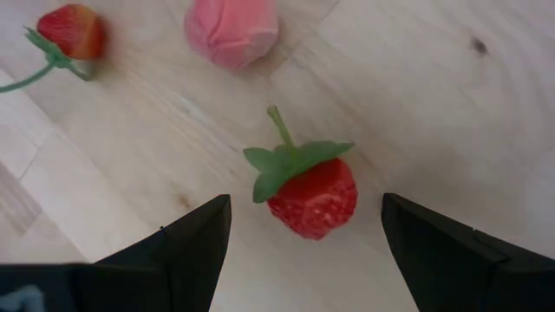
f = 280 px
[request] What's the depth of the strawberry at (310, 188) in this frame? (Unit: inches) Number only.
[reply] 3.8
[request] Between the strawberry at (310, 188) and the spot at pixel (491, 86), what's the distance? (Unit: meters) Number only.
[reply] 0.071
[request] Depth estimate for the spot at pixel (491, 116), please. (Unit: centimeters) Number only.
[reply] 9.6
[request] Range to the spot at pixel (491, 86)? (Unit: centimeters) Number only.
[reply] 9.4
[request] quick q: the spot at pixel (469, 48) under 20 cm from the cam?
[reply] yes
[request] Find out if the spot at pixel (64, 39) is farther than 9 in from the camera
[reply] no
